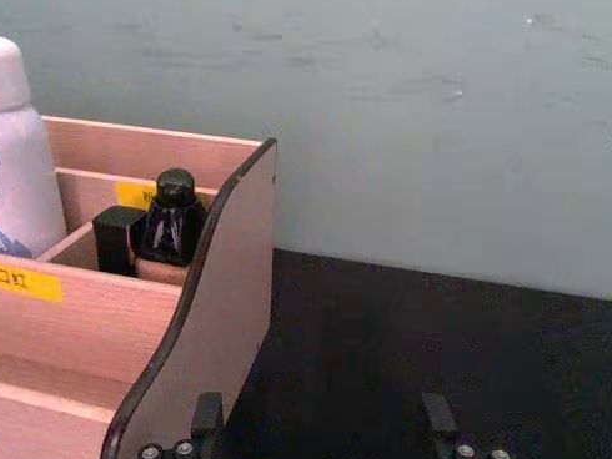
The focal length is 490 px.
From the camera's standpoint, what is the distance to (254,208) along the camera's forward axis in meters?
0.267

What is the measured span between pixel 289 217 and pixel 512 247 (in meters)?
0.193

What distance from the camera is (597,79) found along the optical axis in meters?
0.348

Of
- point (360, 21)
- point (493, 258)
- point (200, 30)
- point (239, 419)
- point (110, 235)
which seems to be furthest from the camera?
point (493, 258)

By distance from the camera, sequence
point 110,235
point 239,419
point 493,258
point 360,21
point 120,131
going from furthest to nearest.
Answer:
point 493,258 > point 360,21 > point 120,131 > point 239,419 > point 110,235

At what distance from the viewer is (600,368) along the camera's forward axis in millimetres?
333

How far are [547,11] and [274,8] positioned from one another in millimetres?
190

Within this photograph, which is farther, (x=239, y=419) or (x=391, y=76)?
(x=391, y=76)

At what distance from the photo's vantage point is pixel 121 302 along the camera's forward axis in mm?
210

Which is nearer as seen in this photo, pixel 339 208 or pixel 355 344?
pixel 355 344

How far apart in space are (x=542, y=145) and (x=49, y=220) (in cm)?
33.8

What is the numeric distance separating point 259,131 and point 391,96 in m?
0.112

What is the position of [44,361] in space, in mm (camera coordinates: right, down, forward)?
(-130, 66, 239)

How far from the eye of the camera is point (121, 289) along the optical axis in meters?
0.207

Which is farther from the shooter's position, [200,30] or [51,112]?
[51,112]

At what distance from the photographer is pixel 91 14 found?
15.77 inches

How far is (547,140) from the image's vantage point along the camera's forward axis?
0.372 metres

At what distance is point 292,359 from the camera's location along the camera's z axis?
1.056 feet

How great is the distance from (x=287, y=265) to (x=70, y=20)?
271mm

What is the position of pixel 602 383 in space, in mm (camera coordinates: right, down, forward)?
(196, 102, 321)

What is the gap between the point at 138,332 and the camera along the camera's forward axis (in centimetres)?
21.6

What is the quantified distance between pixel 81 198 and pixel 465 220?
29.4 centimetres

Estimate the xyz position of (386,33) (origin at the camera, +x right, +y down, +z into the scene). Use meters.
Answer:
(0.058, -0.142, 0.363)
